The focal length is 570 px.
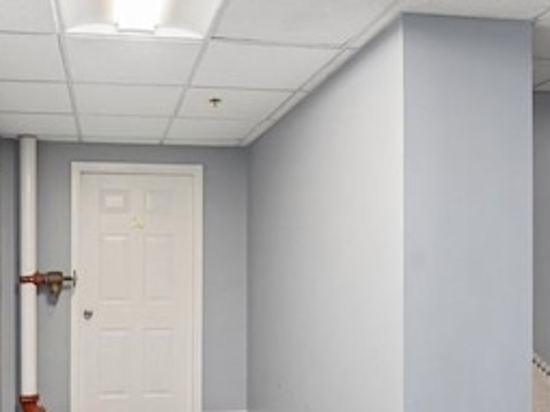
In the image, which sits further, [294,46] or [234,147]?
[234,147]

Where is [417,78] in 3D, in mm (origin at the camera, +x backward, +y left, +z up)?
(-2344, -496, 447)

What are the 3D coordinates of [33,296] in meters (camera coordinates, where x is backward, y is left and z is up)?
(-3.99, 1.80, -0.67)

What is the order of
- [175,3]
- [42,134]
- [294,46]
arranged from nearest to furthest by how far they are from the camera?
[175,3]
[294,46]
[42,134]

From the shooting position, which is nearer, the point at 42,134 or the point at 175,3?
the point at 175,3

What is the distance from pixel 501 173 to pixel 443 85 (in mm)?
401

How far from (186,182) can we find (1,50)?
7.45ft

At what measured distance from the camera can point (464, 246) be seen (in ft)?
7.60

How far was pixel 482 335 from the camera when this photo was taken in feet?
7.53

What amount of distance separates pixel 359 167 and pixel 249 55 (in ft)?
2.26

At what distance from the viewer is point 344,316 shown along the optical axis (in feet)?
8.99

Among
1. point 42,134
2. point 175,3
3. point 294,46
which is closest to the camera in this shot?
point 175,3

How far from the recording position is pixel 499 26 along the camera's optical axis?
8.08 feet

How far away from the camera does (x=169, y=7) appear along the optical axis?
2.23 meters

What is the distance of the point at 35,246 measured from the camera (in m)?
4.08

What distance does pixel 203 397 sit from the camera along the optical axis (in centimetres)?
435

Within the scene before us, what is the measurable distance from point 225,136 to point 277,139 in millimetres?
499

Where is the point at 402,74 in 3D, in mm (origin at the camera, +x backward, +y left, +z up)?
(-2338, -442, 464)

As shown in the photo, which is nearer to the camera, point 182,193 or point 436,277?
point 436,277

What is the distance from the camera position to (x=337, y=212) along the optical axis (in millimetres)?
2891

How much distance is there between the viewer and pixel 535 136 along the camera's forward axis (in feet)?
11.3

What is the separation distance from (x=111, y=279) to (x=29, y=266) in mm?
642

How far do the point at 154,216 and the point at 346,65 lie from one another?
85.9 inches
